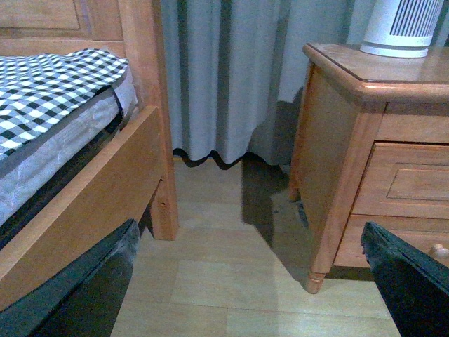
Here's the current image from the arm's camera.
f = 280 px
(1) Estimate the camera's range to the nightstand at <337, 140>. Use inches. Round it.
Solution: 19
(2) Tell me the sideways distance I'd have to cover to line up with the nightstand at <337, 140>. Use inches. Round it.
Solution: 7 to the right
